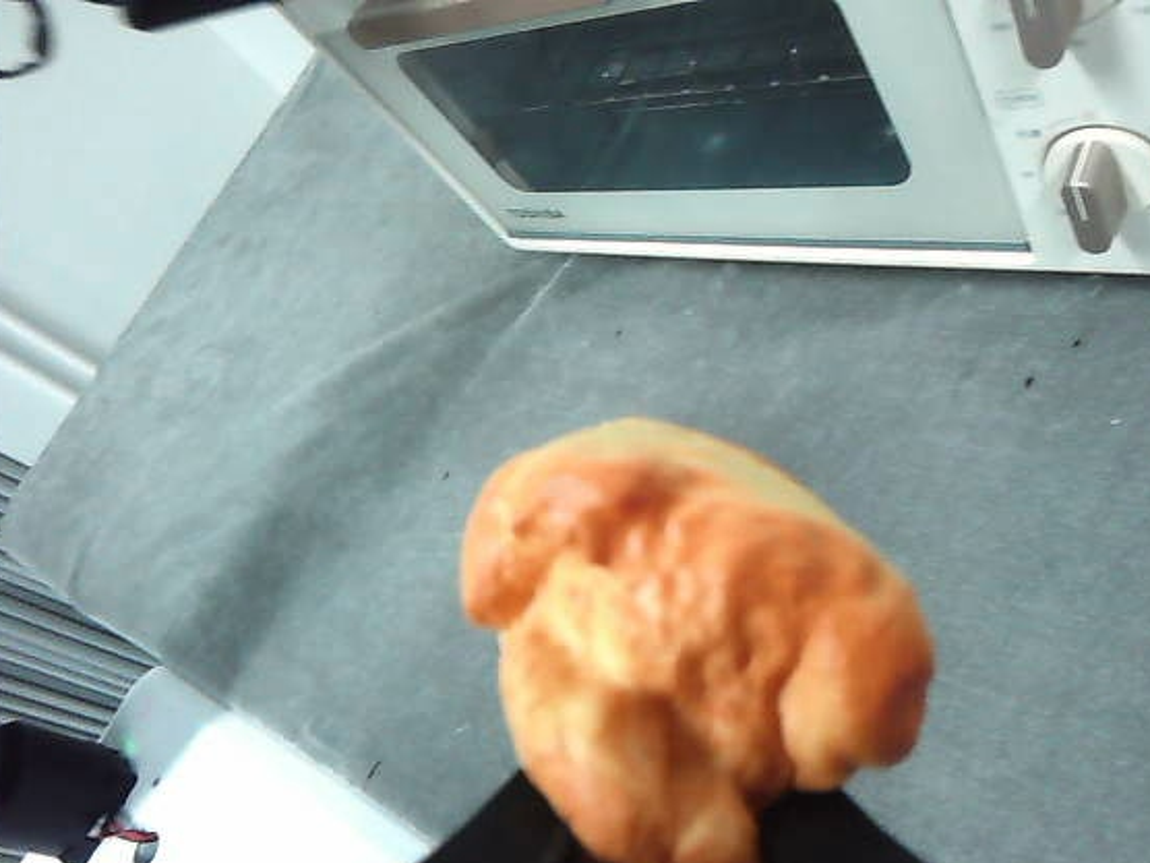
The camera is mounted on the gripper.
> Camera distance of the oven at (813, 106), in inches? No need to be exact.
13 in.
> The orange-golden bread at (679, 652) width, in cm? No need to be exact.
Close to 4 cm.
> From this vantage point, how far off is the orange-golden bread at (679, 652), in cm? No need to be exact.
Approximately 8 cm.
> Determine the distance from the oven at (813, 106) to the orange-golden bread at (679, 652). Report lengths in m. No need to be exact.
It comes to 0.30 m.
